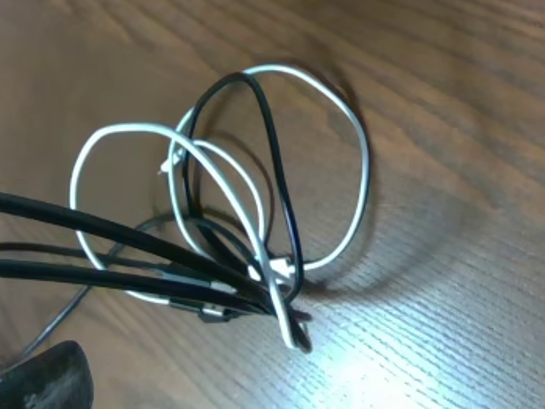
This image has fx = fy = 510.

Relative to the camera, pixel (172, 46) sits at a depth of 34.2 centimeters.
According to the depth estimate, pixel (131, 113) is 36.1 centimeters from the camera.
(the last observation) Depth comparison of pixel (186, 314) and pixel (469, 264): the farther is pixel (186, 314).
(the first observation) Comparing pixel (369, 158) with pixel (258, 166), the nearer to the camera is pixel (369, 158).
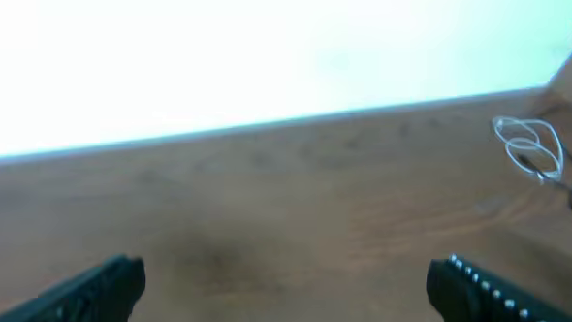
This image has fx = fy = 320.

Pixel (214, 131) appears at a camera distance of 63.6 centimeters.
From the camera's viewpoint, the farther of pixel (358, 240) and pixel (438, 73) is pixel (438, 73).
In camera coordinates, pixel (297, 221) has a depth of 50.5 centimeters.
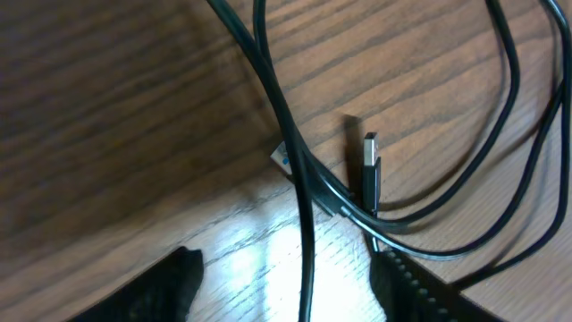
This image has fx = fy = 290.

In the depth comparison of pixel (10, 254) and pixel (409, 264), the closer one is pixel (409, 264).
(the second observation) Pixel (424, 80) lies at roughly 73.9 centimeters from the camera.
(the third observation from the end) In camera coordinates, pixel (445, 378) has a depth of 23.5 centimeters.
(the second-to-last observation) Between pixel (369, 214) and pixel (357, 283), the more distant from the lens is pixel (369, 214).
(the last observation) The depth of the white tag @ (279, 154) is 12.7 centimeters.
